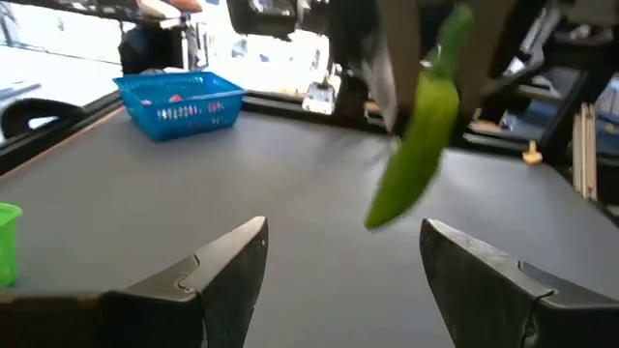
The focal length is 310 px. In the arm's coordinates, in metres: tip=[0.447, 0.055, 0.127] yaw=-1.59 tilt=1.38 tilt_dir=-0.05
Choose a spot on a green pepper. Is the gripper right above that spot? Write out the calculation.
Green pepper: at (419, 130)
Spot straight below the gripper: below the picture
Offset right in the picture ≈ 0.012 m
Offset up in the picture ≈ -0.009 m (measured parallel to the ground, though from here the point appears above the landing spot)
Picture right, in the arm's axes = (cos(yaw), sin(yaw)) = (cos(-1.59), sin(-1.59)) = (-0.019, -1.000)
Picture up, in the arm's axes = (-sin(yaw), cos(yaw)) = (1.000, -0.019)
Move = offset right × picture right + offset up × picture up = 0.012 × (-0.019, -1.000) + (-0.009) × (1.000, -0.019) = (-0.009, -0.012) m
Goal = tip + move = (0.447, 0.055) + (-0.009, -0.012) = (0.438, 0.043) m
Length of the move = √((-0.009)² + (-0.012)²) = 0.015 m
Lined up (within 0.02 m)? 0.015 < 0.02, so yes
